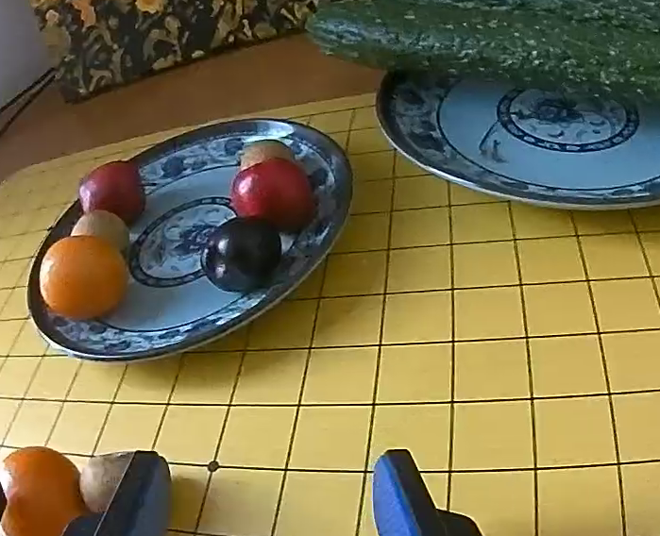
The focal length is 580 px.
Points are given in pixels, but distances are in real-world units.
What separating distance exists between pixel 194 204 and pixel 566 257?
6.52 inches

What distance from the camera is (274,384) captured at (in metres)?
0.18

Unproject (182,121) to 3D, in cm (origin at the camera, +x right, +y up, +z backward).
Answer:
(-9.3, 9.5, -35.5)

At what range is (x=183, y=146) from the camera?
292mm

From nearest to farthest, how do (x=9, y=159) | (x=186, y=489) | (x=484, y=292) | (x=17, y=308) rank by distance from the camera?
(x=186, y=489)
(x=484, y=292)
(x=17, y=308)
(x=9, y=159)

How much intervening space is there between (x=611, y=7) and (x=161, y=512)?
0.26 m

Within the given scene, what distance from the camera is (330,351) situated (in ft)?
0.62

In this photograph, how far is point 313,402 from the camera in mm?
176

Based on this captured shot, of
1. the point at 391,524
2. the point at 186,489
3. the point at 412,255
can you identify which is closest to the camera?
the point at 391,524

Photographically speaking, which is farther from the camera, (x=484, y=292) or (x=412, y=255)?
(x=412, y=255)

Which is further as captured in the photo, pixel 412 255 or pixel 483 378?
pixel 412 255

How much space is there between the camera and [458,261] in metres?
0.20

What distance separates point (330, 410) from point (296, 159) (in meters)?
0.11

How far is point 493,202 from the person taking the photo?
22.3 centimetres

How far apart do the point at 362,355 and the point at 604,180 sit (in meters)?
0.12

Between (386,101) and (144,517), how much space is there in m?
0.22

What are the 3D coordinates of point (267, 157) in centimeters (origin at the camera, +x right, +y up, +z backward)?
(-2.5, 4.6, -23.8)

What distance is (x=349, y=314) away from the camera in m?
0.20

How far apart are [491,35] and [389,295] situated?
0.402ft

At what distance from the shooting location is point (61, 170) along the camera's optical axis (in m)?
0.35

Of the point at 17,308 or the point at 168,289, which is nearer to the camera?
the point at 168,289

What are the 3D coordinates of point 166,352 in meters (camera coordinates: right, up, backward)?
(-0.054, -0.028, -0.184)

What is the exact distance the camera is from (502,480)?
0.470 feet
